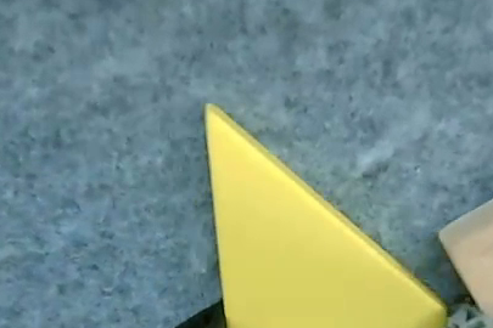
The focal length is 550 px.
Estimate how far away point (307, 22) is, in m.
0.095
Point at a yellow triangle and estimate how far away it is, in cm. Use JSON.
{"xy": [326, 315], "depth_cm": 11.5}
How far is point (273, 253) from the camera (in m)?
0.110
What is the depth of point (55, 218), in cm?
11.2
